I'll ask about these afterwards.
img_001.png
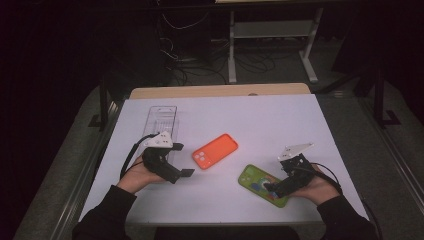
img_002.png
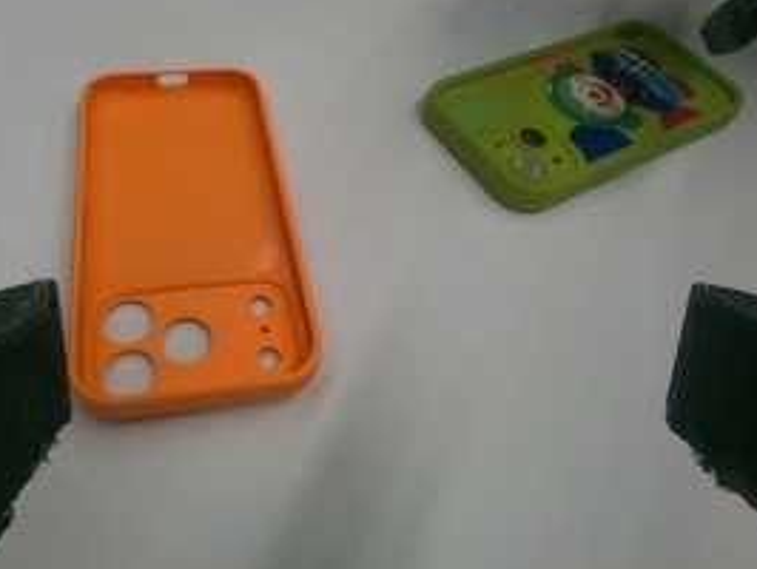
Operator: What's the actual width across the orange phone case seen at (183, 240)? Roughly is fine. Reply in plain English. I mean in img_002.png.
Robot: roughly 8 cm
